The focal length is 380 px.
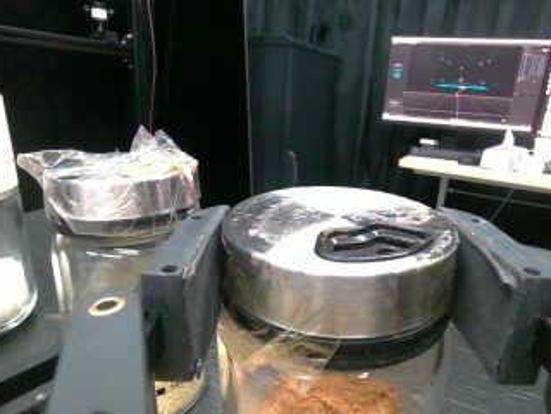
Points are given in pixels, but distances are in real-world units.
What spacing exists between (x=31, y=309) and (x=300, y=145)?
1477 millimetres

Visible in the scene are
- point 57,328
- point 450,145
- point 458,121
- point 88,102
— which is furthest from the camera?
point 450,145

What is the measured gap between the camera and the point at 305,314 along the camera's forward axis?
0.068 m

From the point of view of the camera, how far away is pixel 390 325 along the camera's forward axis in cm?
6.8

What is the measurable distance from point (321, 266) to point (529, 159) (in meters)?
1.445

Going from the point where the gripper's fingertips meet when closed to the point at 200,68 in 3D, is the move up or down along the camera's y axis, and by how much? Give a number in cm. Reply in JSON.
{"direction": "up", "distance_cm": 51.1}

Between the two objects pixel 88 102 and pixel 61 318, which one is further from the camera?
pixel 88 102

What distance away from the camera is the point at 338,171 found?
210.5 cm

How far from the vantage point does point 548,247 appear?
1507 mm

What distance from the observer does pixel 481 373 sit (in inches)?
7.60

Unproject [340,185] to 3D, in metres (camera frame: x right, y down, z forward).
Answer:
(0.371, -0.123, 2.116)

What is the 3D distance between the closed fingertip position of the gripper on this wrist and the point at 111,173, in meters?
0.080

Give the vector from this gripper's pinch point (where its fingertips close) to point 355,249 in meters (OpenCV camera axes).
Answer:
(0.001, 0.002, -0.035)

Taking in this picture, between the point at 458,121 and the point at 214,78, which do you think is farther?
the point at 458,121

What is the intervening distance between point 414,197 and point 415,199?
13 millimetres

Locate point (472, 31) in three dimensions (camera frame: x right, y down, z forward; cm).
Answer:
(89.1, -79.0, 162.4)

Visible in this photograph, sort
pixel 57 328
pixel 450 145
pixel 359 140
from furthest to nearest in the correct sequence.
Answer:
1. pixel 359 140
2. pixel 450 145
3. pixel 57 328

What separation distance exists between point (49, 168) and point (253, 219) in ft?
0.319

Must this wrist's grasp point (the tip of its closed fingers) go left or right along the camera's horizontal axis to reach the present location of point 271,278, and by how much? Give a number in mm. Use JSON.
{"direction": "left", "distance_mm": 17}

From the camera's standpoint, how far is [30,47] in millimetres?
1103

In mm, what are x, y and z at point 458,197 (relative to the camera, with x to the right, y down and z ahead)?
(833, -43, 1644)

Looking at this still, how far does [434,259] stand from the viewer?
0.070 metres

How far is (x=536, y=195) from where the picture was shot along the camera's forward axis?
1.479m

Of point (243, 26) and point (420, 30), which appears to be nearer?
point (243, 26)

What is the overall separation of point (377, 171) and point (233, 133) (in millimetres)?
910

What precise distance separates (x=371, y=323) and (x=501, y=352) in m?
0.026

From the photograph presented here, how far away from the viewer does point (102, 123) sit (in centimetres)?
135.9
